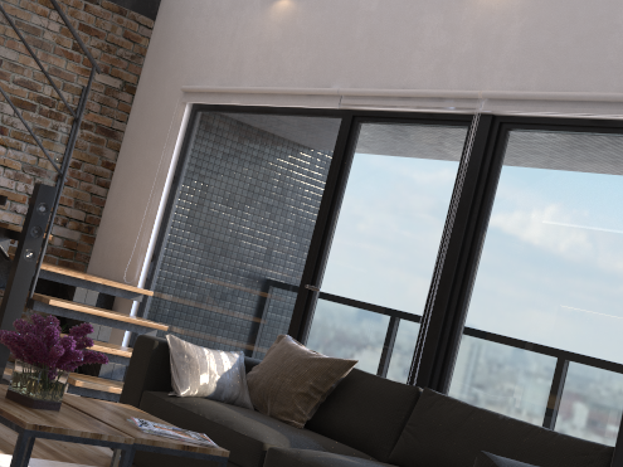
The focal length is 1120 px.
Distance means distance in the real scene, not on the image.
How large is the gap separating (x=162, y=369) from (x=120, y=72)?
346 centimetres

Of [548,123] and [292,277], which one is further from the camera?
[292,277]

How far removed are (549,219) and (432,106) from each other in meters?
0.95

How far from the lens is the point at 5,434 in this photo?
4966 millimetres

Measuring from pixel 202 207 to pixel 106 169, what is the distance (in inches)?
43.7

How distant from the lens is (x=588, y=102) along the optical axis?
5154 millimetres

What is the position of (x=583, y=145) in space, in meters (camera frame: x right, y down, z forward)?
(1.24, -0.41, 5.24)

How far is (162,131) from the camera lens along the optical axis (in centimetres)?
770

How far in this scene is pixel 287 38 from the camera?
691cm

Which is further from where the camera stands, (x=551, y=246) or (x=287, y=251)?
(x=287, y=251)

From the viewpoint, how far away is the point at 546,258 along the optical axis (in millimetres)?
5246

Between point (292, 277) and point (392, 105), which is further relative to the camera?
point (292, 277)

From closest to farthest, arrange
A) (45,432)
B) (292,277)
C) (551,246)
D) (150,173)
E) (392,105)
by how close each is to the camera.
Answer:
(45,432), (551,246), (392,105), (292,277), (150,173)

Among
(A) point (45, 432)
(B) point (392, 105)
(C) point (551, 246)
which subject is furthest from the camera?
(B) point (392, 105)

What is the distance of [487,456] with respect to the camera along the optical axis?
95.7 inches

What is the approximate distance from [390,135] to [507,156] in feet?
2.72

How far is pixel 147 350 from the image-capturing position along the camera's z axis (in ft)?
16.7

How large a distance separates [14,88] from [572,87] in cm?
318

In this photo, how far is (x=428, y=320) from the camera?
18.1ft

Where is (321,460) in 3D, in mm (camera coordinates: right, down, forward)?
(33, 839, 4229)

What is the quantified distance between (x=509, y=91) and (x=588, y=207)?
28.0 inches

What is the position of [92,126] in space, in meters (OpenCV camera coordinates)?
(-1.57, -0.77, 7.89)

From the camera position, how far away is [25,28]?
21.1 ft
